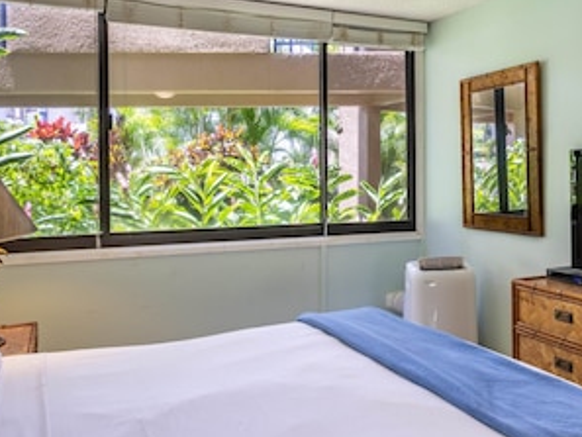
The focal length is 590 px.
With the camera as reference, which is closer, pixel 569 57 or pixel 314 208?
pixel 569 57

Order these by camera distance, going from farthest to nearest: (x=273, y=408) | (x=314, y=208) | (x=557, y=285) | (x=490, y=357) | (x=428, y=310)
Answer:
(x=314, y=208)
(x=428, y=310)
(x=557, y=285)
(x=490, y=357)
(x=273, y=408)

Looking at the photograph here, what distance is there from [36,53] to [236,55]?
1248 mm

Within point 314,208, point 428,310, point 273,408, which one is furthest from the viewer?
point 314,208

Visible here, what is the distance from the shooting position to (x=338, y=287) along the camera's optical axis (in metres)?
4.26

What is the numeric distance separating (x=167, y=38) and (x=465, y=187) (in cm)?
223

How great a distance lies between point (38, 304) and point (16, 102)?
3.90 ft

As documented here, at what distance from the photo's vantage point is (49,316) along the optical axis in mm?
3533

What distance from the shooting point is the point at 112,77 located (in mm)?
3671

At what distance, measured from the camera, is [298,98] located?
419 cm

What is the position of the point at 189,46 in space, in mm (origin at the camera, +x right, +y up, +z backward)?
(-670, 1150, -3862)

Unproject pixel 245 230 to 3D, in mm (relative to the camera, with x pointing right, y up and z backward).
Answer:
(-301, -71, -4063)

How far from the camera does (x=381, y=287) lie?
4.42 metres

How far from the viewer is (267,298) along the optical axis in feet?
13.3

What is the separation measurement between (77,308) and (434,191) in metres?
2.58

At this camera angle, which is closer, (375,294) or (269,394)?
(269,394)

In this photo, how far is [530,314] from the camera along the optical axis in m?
2.97

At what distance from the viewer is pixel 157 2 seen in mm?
3569

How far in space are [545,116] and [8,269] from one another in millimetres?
3229

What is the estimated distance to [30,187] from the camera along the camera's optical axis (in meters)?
3.56

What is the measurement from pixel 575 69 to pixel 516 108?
0.47 m

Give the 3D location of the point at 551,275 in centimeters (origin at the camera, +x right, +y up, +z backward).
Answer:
(137, -29, -304)

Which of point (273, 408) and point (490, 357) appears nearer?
point (273, 408)
